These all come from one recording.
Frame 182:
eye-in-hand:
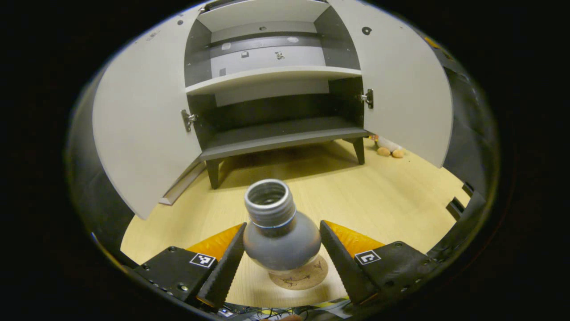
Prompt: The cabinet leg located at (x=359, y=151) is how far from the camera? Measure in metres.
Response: 0.368 meters

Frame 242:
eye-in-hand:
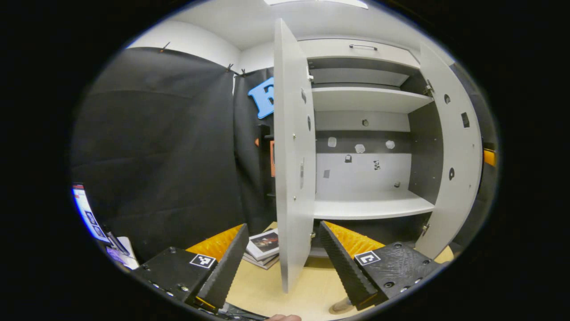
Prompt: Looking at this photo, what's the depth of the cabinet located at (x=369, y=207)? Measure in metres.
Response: 0.408 meters

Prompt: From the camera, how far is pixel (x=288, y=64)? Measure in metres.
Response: 0.173 meters

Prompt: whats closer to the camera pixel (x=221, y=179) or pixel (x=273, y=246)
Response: Pixel (x=273, y=246)

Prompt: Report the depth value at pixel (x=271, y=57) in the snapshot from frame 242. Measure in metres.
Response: 0.925 meters

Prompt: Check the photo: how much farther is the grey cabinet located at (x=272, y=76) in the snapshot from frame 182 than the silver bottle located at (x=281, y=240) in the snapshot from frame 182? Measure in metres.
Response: 0.208 meters

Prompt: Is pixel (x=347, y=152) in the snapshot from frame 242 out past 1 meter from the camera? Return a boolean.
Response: False

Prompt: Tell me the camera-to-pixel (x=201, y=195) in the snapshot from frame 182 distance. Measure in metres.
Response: 0.357 meters

